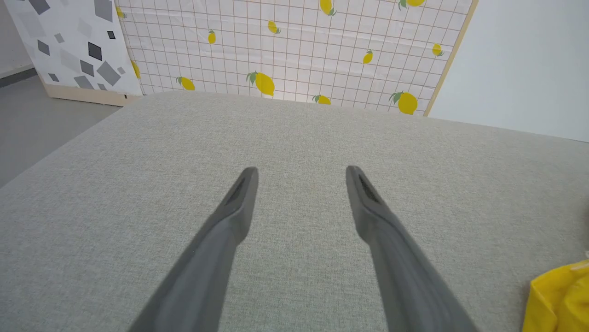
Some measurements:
Depth reading at the lemon screen located at (275, 45)? A rough figure will do. Answer: Approximately 33in.
Answer this for the image: the spot at pixel (316, 198) closer to the camera than the spot at pixel (406, 24)? Reply YES or NO. Answer: YES.
How far does the camera sit from the spot at pixel (47, 62)? A rough figure will do. Answer: Approximately 38in.
What's the depth to the spot at pixel (531, 20)? A rough figure will do. Answer: Approximately 33in.
Could you figure out which of the spot at pixel (88, 101) and the spot at pixel (82, 205) is farther away? Answer: The spot at pixel (88, 101).
